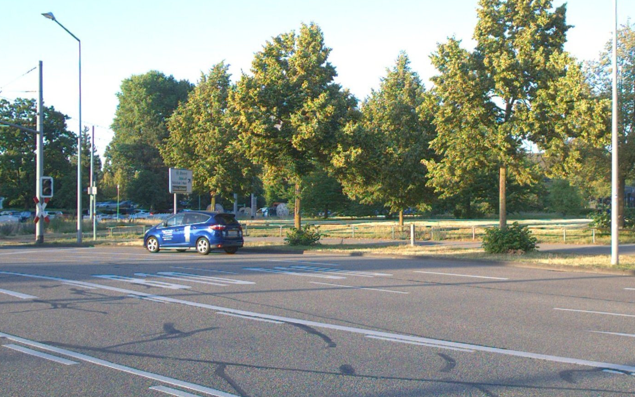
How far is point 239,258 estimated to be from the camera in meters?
25.2

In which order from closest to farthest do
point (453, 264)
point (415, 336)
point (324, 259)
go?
1. point (415, 336)
2. point (453, 264)
3. point (324, 259)

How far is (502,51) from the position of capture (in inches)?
999

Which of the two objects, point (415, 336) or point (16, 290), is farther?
point (16, 290)

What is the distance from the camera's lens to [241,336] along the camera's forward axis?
925cm

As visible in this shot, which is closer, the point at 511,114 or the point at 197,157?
the point at 511,114

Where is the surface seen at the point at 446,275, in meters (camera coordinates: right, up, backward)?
(3.30, -1.88, -18.81)

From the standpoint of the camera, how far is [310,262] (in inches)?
936

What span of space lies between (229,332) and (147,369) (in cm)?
217

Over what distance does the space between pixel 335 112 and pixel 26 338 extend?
2333 centimetres

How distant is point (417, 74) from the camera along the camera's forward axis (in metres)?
39.6

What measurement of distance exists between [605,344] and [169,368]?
17.0 feet

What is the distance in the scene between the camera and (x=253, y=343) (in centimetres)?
882

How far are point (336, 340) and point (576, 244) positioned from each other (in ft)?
77.1

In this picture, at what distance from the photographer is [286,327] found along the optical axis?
10089 mm

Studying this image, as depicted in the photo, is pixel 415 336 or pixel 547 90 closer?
pixel 415 336

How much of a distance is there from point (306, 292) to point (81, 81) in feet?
85.6

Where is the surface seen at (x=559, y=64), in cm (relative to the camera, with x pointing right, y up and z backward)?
(808, 426, -2440)

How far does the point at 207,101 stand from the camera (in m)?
44.1

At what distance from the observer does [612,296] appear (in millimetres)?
14226

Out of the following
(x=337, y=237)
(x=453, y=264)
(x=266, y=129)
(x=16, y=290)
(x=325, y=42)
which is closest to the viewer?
(x=16, y=290)

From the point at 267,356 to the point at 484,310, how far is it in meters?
5.10

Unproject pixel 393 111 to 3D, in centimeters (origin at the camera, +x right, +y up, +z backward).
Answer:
(399, 434, -3857)
